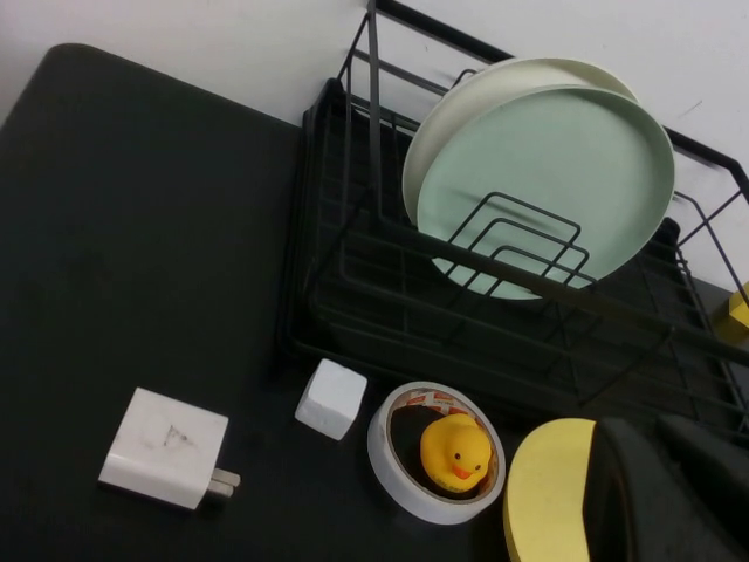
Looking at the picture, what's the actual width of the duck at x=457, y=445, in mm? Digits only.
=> 47
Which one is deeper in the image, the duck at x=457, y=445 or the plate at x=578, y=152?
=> plate
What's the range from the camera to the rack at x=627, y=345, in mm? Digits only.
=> 623
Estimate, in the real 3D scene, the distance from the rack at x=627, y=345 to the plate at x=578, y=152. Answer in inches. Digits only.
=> 7.7
